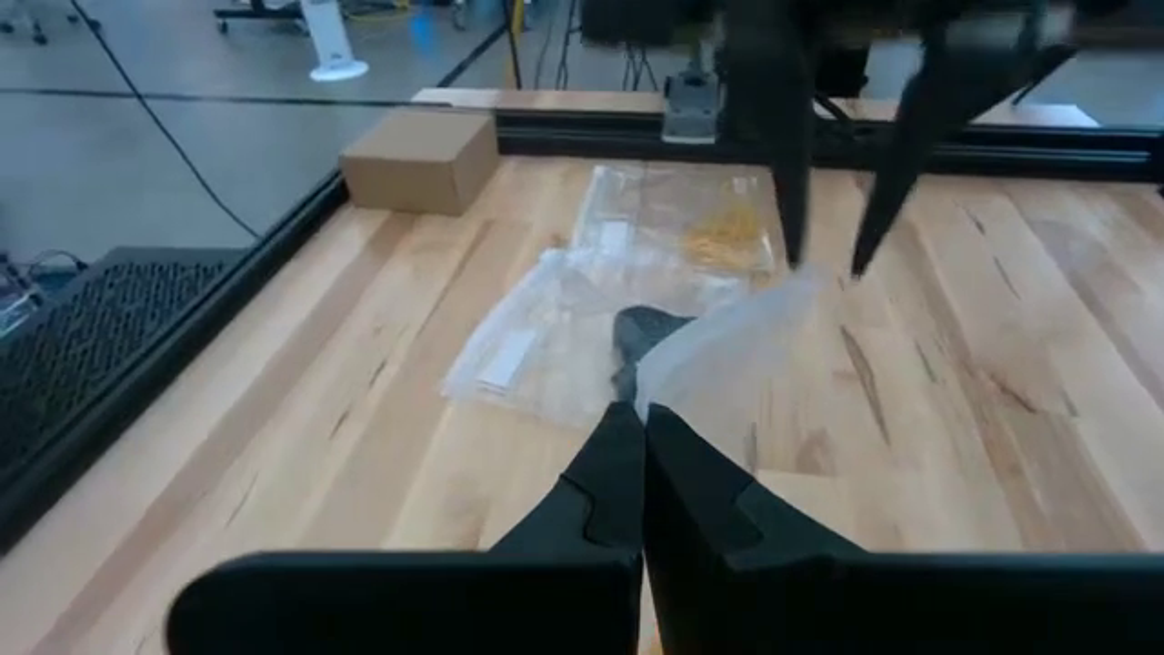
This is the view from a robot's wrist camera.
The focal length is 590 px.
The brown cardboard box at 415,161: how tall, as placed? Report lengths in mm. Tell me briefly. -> Its top is 49 millimetres up.
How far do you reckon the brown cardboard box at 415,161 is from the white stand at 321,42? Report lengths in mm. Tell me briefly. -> My estimate is 3258 millimetres.
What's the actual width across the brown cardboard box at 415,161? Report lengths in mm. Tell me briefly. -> It measures about 136 millimetres.
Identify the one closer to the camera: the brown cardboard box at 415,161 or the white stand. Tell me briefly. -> It looks like the brown cardboard box is nearer.
